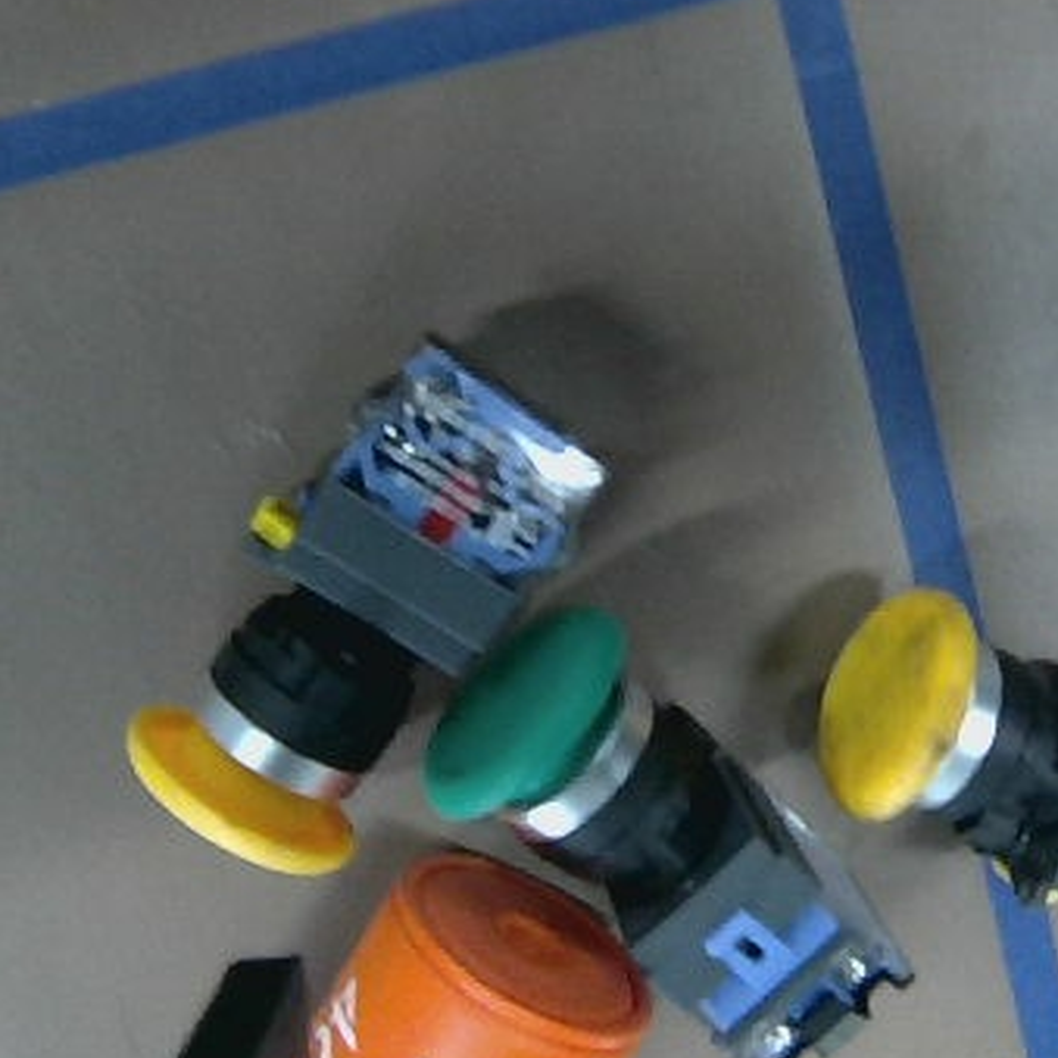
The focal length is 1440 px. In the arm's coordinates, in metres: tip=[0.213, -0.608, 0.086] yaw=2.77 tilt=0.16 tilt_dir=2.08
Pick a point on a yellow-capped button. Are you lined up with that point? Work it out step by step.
Yellow-capped button: at (906, 669)
Where the gripper would land: (684, 765)
Offset right in the picture ≈ 0.036 m
Offset up in the picture ≈ 0.011 m
Picture right, in the arm's axes = (cos(yaw), sin(yaw)) = (cos(2.77), sin(2.77)) = (-0.932, 0.363)
Picture up, in the arm's axes = (-sin(yaw), cos(yaw)) = (-0.363, -0.932)
Move = offset right × picture right + offset up × picture up = 0.036 × (-0.932, 0.363) + 0.011 × (-0.363, -0.932) = (-0.038, 0.003) m
Target = tip + move = (0.213, -0.608) + (-0.038, 0.003) = (0.175, -0.605) m
Distance to move = √((-0.038)² + 0.003²) = 0.038 m
Lined up (within 0.02 m)? 0.038 ≥ 0.02, so no
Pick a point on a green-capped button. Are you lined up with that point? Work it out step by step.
Green-capped button: at (532, 713)
Where the gripper would land: (684, 765)
Offset right in the picture ≈ -0.023 m
Offset up in the picture ≈ 0.012 m
Picture right, in the arm's axes = (cos(yaw), sin(yaw)) = (cos(2.77), sin(2.77)) = (-0.932, 0.363)
Picture up, in the arm's axes = (-sin(yaw), cos(yaw)) = (-0.363, -0.932)
Move = offset right × picture right + offset up × picture up = -0.023 × (-0.932, 0.363) + 0.012 × (-0.363, -0.932) = (0.017, -0.020) m
Target = tip + move = (0.213, -0.608) + (0.017, -0.020) = (0.230, -0.628) m
Distance to move = √(0.017² + (-0.020)²) = 0.026 m
Lined up (within 0.02 m)? 0.026 ≥ 0.02, so no
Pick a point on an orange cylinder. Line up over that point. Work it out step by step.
Orange cylinder: at (485, 1018)
Where the gripper would land: (684, 765)
Offset right in the picture ≈ -0.030 m
Offset up in the picture ≈ -0.032 m
Picture right, in the arm's axes = (cos(yaw), sin(yaw)) = (cos(2.77), sin(2.77)) = (-0.932, 0.363)
Picture up, in the arm's axes = (-sin(yaw), cos(yaw)) = (-0.363, -0.932)
Move = offset right × picture right + offset up × picture up = -0.030 × (-0.932, 0.363) + (-0.032) × (-0.363, -0.932) = (0.040, 0.019) m
Target = tip + move = (0.213, -0.608) + (0.040, 0.019) = (0.253, -0.589) m
Distance to move = √(0.040² + 0.019²) = 0.044 m
Lined up to begin with (within 0.02 m)? 0.044 ≥ 0.02, so no
